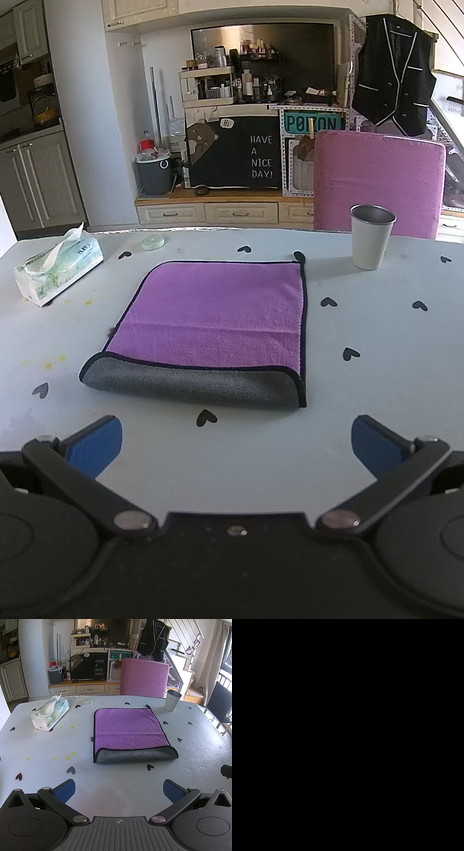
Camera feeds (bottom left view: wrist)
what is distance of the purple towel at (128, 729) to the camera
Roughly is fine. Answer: 53cm.
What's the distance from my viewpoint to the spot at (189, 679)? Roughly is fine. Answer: 213cm.
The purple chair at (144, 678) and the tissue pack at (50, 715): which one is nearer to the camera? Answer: The tissue pack.
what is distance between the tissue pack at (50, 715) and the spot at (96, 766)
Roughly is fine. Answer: 28cm.
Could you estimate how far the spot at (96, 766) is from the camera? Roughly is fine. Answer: 40cm.
